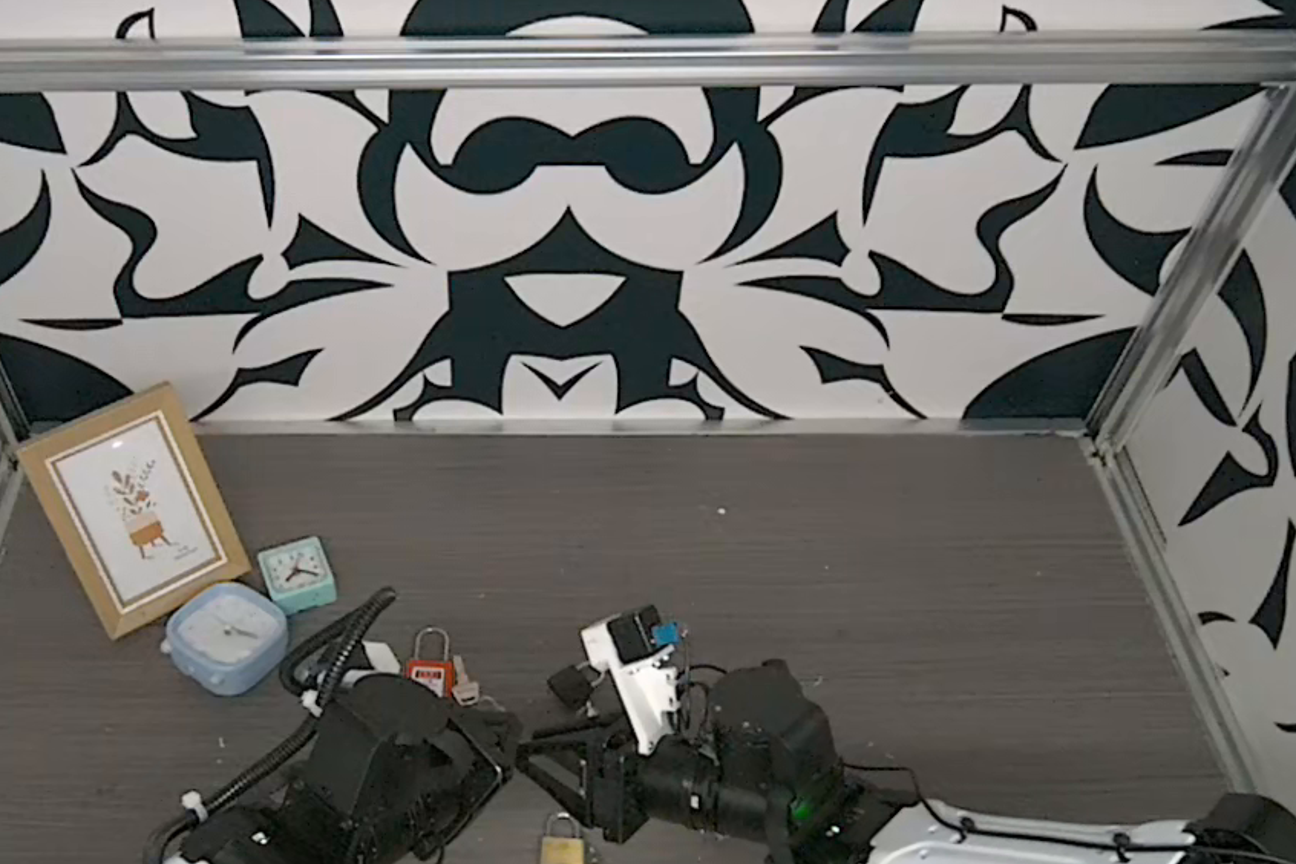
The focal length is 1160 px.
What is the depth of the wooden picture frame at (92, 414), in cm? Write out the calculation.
Edge pixels: (17, 448), (167, 379)
Physical size: about 13.9 cm
Size in pixels = sqrt((167 - 17)^2 + (448 - 379)^2) = 165 px
Depth = focal length * physical size / size in pixels = 1160 * 13.9 / 165 = 97.7 cm
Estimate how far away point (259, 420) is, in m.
1.28
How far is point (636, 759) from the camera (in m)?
0.76
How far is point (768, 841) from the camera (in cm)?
69.9
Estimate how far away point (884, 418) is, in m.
1.28
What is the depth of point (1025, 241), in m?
1.12
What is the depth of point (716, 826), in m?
0.75
